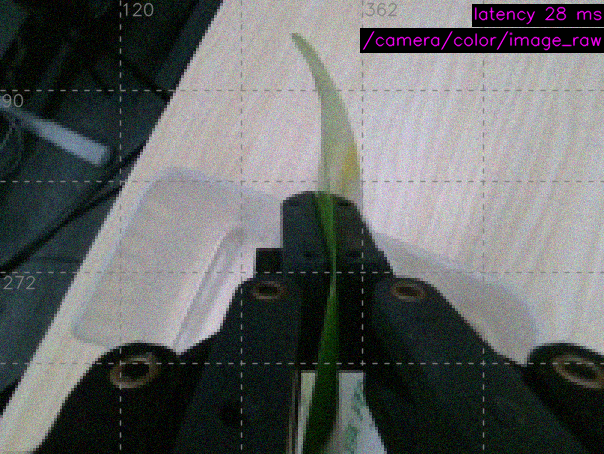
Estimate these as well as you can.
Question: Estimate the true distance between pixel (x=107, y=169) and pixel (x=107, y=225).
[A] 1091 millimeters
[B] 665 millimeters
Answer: A

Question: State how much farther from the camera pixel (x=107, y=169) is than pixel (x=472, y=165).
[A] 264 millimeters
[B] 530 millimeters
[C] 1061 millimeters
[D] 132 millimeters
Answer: C

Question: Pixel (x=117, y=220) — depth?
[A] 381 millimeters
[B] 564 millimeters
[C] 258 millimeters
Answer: A

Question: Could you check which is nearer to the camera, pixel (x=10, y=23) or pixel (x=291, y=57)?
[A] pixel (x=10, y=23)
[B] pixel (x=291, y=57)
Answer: B

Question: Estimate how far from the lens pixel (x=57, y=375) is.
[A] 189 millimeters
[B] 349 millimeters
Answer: B

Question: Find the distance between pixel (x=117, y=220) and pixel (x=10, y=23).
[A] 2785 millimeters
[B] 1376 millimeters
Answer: B

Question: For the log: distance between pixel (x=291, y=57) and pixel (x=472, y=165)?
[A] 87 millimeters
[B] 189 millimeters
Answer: B

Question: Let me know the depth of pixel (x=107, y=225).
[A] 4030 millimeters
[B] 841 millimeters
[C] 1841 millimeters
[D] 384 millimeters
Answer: D

